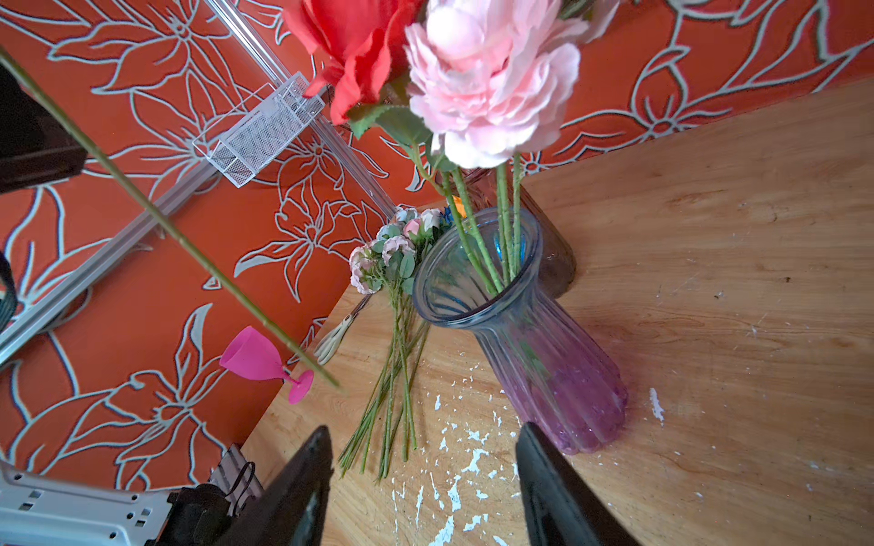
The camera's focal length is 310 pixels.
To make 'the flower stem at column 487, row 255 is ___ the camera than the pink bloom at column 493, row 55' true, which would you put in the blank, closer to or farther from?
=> Farther from
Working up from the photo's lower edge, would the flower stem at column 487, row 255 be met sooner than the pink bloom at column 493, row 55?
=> Yes
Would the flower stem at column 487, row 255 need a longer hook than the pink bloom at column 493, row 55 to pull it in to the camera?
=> Yes
